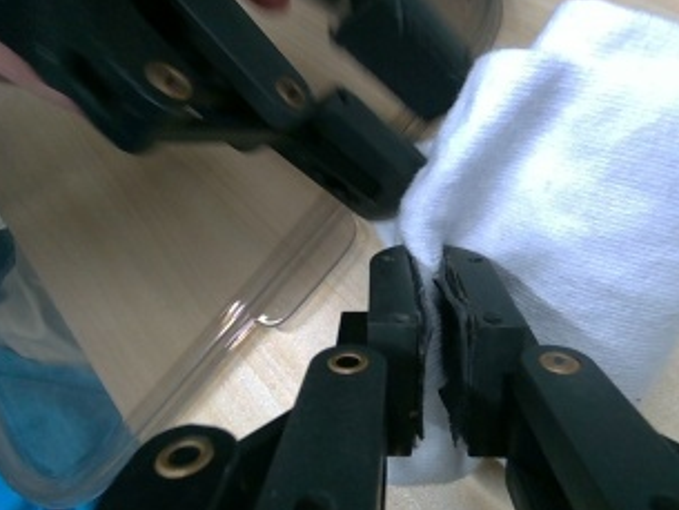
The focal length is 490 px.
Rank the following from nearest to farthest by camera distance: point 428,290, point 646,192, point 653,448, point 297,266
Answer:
point 653,448
point 646,192
point 428,290
point 297,266

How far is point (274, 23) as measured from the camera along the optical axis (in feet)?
0.649

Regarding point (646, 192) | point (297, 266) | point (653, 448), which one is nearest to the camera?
point (653, 448)

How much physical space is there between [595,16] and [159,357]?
156 mm

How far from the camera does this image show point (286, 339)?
15.2cm

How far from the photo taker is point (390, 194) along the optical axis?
108mm

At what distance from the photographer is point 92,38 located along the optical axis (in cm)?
7.3

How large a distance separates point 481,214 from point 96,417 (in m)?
0.150

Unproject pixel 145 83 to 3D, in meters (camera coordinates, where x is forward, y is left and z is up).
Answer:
(0.075, 0.029, 0.026)

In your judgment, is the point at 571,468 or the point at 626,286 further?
the point at 626,286

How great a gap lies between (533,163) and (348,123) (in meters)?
0.039

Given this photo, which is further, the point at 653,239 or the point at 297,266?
the point at 297,266

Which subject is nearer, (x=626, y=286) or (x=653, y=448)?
(x=653, y=448)

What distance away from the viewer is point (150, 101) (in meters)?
0.075

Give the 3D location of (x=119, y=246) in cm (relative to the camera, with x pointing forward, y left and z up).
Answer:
(19.1, 8.3, 0.3)

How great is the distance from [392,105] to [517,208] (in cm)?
9.6

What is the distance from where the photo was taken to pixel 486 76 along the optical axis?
2.90 inches

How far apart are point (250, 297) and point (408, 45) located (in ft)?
0.298

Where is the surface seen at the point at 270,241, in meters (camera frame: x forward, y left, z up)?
(0.165, 0.023, 0.004)

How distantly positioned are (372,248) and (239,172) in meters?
0.062

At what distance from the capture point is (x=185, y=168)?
191 mm

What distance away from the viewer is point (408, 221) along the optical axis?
0.288ft

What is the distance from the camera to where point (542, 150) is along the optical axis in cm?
7.4
